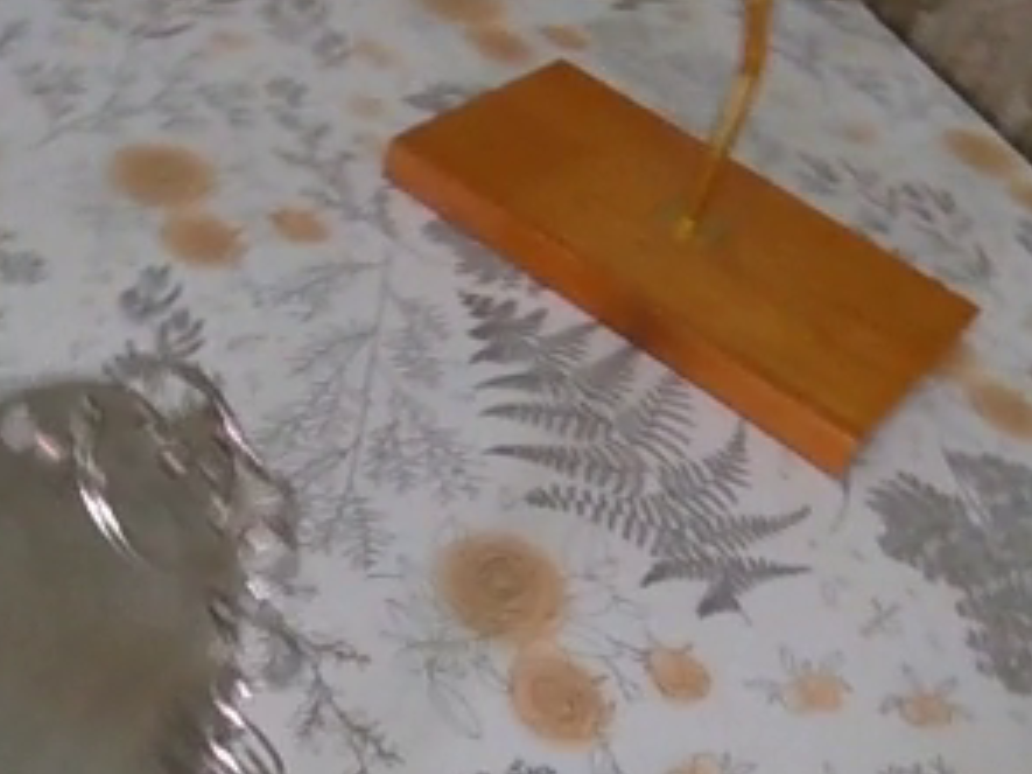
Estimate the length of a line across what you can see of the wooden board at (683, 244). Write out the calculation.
Physical size ≈ 21.0 cm
Opposite edges: (469, 102), (906, 393)
Size in pixels = √((906 - 469)² + (393 - 102)²) = 525 px
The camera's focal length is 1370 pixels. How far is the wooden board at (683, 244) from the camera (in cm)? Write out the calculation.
Distance from the camera = focal length × physical size / size in pixels = 1370 × 21.0 / 525 = 54.8 cm
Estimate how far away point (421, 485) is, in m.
0.43
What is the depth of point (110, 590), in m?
0.14
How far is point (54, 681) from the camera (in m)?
0.14
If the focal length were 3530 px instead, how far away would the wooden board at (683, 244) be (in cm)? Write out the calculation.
Distance from the camera = focal length × physical size / size in pixels = 3530 × 21.0 / 525 = 141.2 cm
